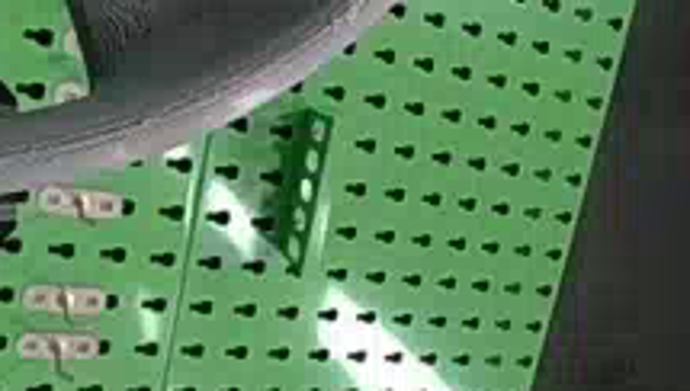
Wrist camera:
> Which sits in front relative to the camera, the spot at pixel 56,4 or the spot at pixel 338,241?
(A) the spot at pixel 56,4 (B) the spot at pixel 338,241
A
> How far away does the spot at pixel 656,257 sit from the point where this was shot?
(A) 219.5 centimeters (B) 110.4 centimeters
B
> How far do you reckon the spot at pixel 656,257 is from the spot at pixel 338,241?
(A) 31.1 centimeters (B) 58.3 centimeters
B
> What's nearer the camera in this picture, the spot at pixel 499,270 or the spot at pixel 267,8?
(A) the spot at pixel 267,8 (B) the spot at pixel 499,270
A
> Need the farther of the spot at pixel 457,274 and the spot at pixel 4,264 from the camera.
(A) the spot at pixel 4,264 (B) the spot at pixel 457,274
B
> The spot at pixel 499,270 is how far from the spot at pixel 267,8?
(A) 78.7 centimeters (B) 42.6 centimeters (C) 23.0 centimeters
A
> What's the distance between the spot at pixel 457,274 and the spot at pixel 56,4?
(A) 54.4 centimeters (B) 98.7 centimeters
A
